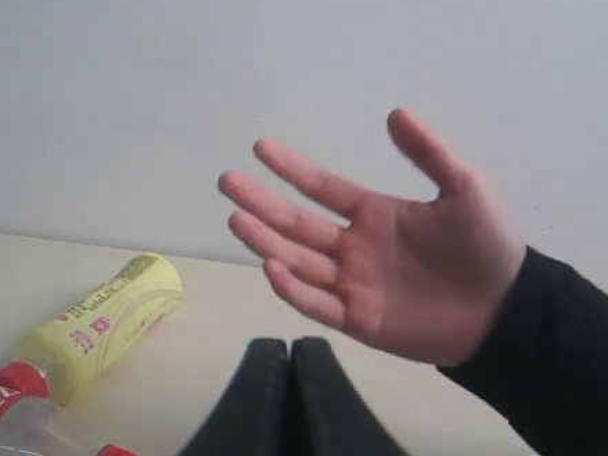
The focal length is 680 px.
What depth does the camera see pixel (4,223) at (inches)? I'd estimate 32.2 in.
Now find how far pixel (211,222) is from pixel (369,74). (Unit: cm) Somewhere around 24.4 cm.
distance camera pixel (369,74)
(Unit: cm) The depth is 66.3 cm.
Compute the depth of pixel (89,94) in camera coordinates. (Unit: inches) I'd say 28.6 in.
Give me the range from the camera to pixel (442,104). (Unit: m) The camera is 0.663 m from pixel (442,104).
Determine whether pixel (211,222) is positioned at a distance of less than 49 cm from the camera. no
